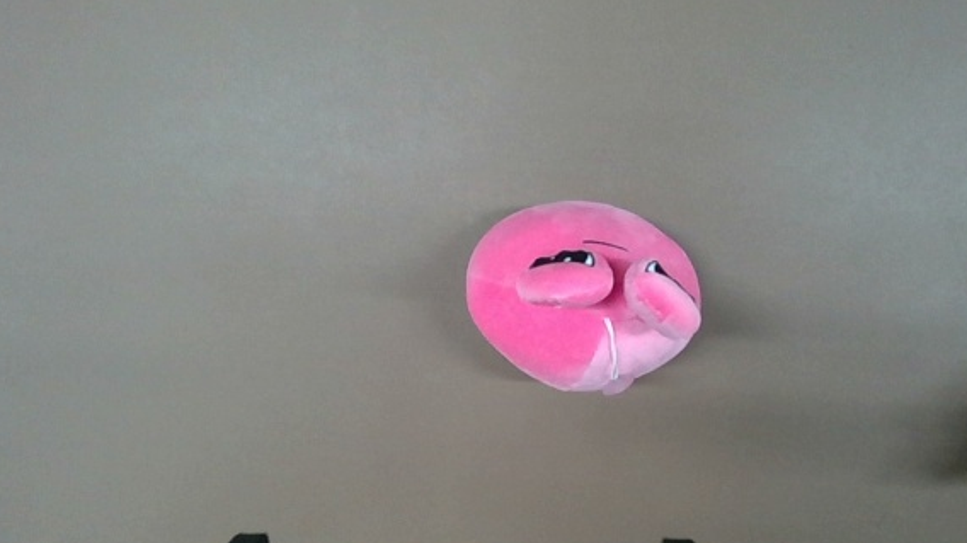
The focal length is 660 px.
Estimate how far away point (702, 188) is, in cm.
57.2
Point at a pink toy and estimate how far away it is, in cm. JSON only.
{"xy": [583, 293], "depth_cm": 42.6}
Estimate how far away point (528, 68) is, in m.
0.563
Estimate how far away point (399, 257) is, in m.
0.595
